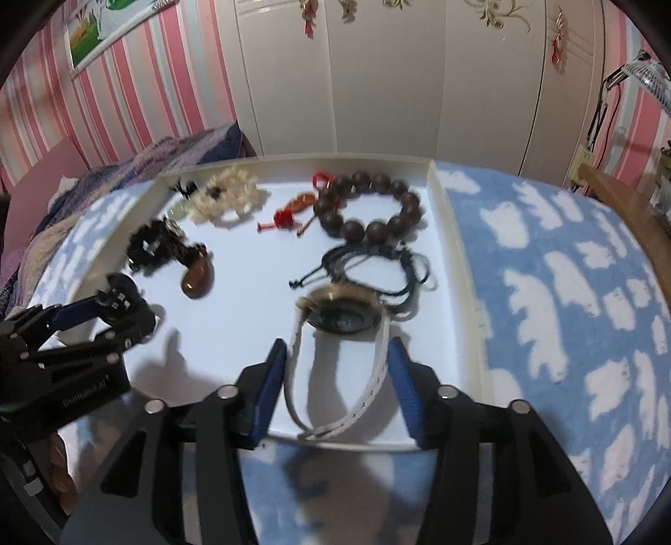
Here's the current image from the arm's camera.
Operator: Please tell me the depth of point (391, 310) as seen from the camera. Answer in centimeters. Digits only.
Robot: 16.5
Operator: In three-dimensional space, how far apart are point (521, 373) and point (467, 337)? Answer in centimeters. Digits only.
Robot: 5.7
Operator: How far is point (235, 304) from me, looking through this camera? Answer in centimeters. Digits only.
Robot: 17.8
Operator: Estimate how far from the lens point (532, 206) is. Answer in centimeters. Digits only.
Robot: 23.0
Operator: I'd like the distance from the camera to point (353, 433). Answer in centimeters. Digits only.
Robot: 12.2
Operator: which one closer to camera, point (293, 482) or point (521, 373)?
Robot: point (293, 482)
